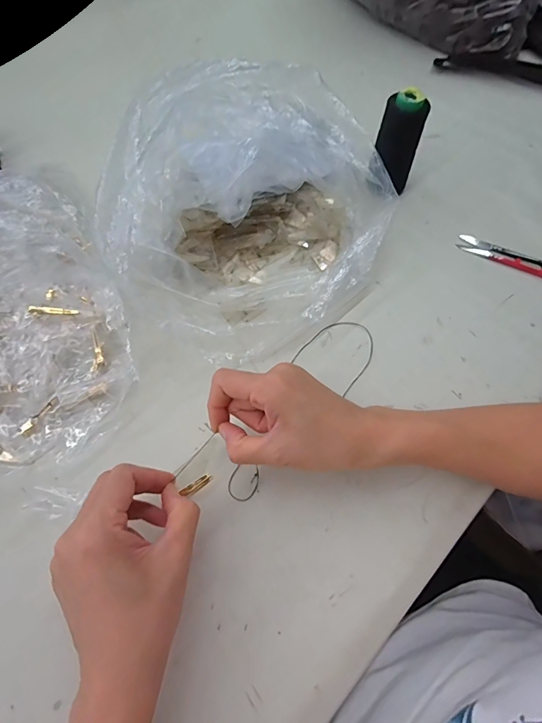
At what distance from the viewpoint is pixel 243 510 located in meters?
0.326

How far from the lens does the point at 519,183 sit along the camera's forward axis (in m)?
0.526

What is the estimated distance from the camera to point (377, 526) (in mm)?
320

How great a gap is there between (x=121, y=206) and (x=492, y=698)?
0.474 meters

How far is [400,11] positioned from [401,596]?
2.855 feet

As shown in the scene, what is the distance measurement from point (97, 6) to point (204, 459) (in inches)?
34.63

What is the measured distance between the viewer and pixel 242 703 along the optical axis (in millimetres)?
266

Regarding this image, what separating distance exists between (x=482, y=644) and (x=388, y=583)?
0.119 m

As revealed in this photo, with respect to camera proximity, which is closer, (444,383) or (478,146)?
(444,383)

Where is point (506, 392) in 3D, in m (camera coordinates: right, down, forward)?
(0.225, 0.030, 0.377)

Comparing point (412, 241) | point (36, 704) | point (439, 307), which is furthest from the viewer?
point (412, 241)

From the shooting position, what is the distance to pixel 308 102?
0.418m

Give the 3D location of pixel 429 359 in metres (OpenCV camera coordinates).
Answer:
(0.160, -0.002, 0.396)

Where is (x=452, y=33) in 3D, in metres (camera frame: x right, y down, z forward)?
(0.301, -0.544, 0.655)

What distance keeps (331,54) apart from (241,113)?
40.6cm

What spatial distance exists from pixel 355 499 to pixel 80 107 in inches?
33.12

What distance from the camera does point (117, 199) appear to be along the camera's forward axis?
37.7 cm

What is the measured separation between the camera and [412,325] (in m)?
0.417

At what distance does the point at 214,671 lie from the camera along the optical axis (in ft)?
0.901

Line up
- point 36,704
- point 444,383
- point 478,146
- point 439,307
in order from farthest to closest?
point 478,146, point 439,307, point 444,383, point 36,704

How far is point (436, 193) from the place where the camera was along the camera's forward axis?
20.70 inches

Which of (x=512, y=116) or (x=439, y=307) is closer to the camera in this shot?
(x=439, y=307)

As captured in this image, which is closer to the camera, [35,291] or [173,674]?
[173,674]
